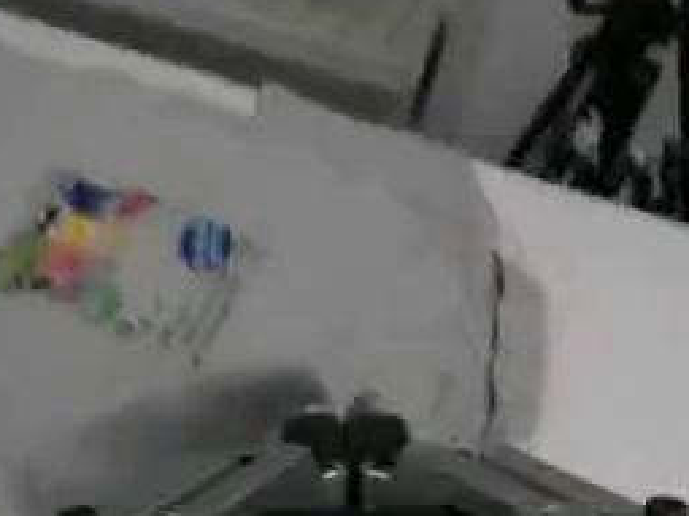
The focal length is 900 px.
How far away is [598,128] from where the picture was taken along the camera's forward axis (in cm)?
117.0

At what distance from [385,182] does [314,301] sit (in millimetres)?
176

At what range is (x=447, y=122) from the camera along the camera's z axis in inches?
61.26

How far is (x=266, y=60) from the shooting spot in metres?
1.51

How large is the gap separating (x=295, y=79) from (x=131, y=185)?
955mm

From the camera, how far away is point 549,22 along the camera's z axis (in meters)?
1.51

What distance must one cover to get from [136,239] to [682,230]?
17.48 inches

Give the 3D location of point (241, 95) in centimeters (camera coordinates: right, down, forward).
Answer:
(-8.9, -13.9, 76.7)

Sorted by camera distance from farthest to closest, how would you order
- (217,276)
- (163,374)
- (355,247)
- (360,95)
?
1. (360,95)
2. (355,247)
3. (217,276)
4. (163,374)

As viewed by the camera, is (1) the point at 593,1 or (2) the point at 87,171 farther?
(1) the point at 593,1

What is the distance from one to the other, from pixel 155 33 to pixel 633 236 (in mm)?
1066

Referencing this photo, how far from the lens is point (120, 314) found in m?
0.48

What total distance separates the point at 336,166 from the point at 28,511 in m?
0.39

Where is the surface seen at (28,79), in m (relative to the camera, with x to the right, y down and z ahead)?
(-0.249, -0.140, 0.694)

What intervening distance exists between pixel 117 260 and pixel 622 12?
84.7cm

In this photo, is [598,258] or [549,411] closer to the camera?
[549,411]

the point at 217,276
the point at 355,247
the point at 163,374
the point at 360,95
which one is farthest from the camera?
the point at 360,95

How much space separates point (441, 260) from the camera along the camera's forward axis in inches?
23.53

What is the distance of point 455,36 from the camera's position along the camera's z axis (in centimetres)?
145.0

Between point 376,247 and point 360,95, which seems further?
point 360,95

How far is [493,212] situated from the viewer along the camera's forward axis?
26.67 inches

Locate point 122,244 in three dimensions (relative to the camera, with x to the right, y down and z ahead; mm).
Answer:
(-133, -8, 534)

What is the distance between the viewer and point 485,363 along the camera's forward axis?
510 millimetres
